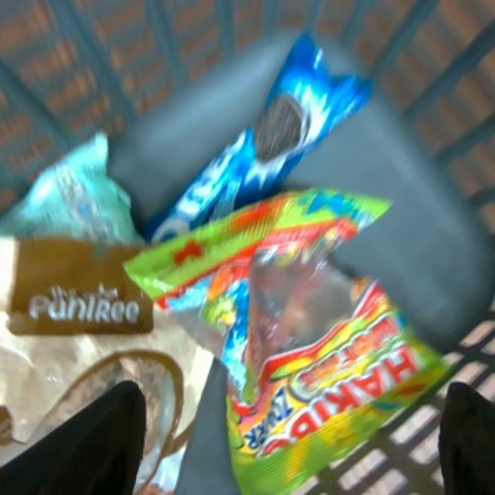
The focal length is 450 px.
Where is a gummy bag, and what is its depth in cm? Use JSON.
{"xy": [305, 332], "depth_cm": 25.1}
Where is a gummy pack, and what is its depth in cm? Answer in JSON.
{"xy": [315, 98], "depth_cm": 28.2}
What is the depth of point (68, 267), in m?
0.214
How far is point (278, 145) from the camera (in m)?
0.276
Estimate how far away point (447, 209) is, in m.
0.309
